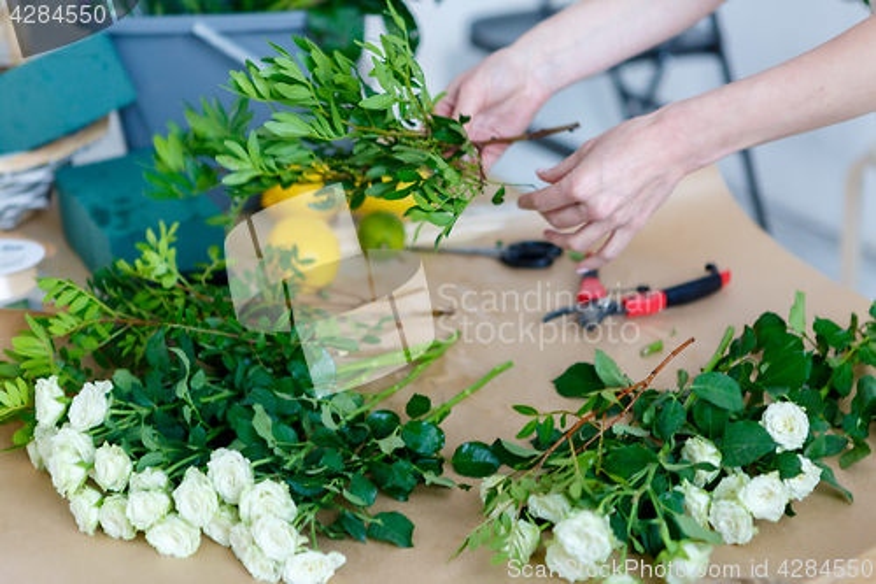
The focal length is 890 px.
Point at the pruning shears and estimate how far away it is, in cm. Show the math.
Position in the image: (636, 299)
Endpoints: (545, 314), (729, 281)
Size in the image = √((729 - 545)² + (314 - 281)²) = 187 px
True size ≈ 19.2 cm
Distance from the camera = focal length × true size / size in the image = 890 × 19.2 / 187 = 91.4 cm
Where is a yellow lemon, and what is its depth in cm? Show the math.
Position in the image: (307, 248)
Endpoints: (279, 221), (333, 276)
Size in the image = √((333 - 279)² + (276 - 221)²) = 77 px
True size ≈ 6.8 cm
Distance from the camera = focal length × true size / size in the image = 890 × 6.8 / 77 = 78.6 cm
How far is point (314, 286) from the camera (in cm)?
77.4
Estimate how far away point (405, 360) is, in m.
0.827
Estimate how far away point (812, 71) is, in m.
0.742
